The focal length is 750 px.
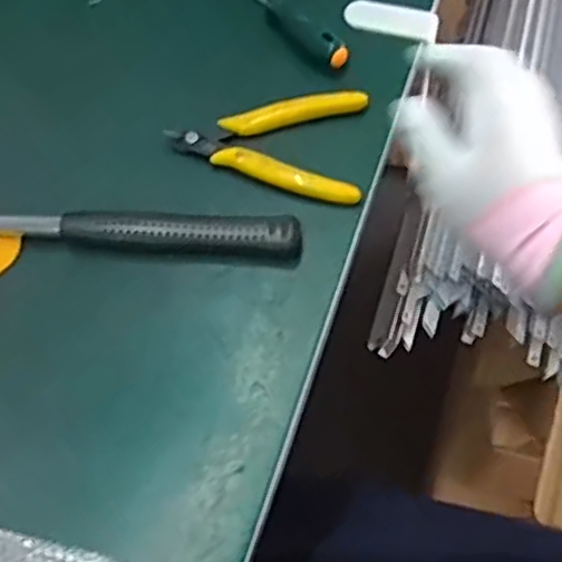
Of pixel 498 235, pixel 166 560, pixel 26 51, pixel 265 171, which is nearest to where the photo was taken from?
pixel 166 560

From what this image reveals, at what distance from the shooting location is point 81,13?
0.525 meters

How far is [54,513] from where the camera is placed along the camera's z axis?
35.8 cm

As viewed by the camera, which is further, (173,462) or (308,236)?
(308,236)

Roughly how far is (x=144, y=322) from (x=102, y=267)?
0.041 meters

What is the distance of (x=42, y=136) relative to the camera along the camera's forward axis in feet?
1.570

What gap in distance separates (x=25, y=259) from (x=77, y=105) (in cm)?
12.1

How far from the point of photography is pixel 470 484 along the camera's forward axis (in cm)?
90.4

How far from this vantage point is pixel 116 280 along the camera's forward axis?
1.363 ft

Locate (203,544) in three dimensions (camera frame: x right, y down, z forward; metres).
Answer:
(-0.037, 0.125, 0.355)

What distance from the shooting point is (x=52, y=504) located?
36.1 cm

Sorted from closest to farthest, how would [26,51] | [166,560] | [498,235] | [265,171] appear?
[166,560] → [498,235] → [265,171] → [26,51]

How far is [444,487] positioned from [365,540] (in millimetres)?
448

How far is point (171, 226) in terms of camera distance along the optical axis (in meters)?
0.419

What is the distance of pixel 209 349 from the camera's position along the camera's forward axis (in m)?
0.403

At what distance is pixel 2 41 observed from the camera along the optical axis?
518 millimetres

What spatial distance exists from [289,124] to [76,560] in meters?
0.279

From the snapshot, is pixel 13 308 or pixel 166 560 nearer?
pixel 166 560

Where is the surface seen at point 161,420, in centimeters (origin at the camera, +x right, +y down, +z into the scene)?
(-6.1, 7.2, 38.7)

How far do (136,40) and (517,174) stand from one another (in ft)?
0.898

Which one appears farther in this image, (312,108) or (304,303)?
(312,108)

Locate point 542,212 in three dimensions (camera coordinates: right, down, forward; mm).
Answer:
(139, -36, 394)

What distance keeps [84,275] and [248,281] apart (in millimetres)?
91
